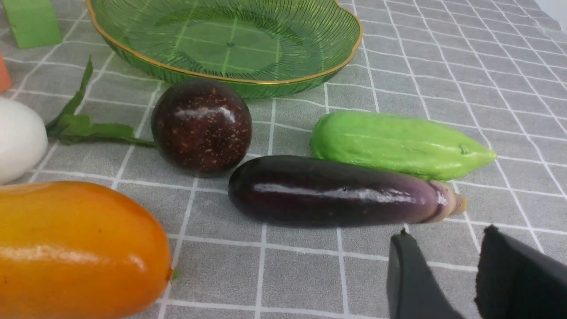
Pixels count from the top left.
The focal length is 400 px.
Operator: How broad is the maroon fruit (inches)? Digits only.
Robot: 2.4
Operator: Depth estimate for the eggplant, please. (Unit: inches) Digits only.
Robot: 9.5
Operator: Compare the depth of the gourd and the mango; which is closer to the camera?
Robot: mango
